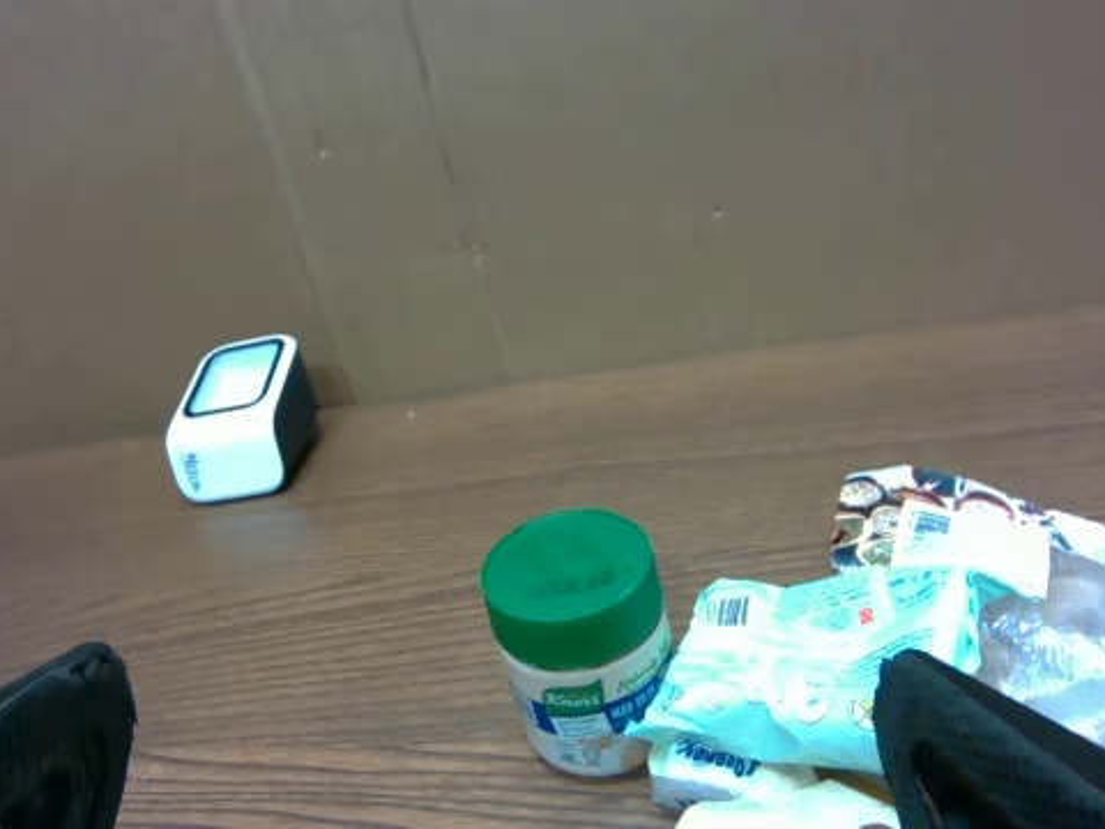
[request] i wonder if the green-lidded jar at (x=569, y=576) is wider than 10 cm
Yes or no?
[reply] No
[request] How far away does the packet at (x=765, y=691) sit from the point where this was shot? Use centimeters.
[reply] 24.1
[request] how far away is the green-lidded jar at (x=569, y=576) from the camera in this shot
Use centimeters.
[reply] 27.1
